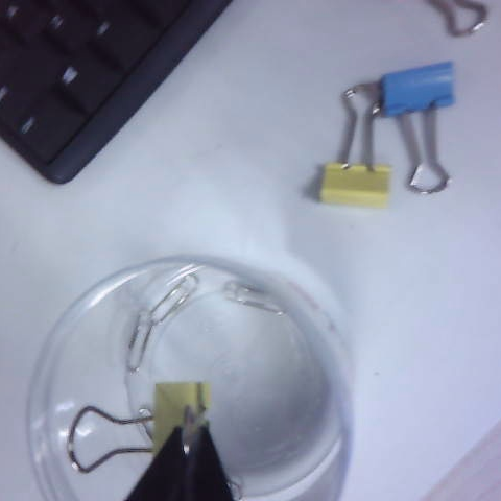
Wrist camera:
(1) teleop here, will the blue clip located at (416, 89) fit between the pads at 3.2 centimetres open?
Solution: Yes.
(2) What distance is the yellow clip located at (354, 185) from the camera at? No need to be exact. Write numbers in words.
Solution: Nineteen centimetres.
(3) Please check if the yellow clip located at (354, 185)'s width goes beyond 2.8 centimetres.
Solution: No.
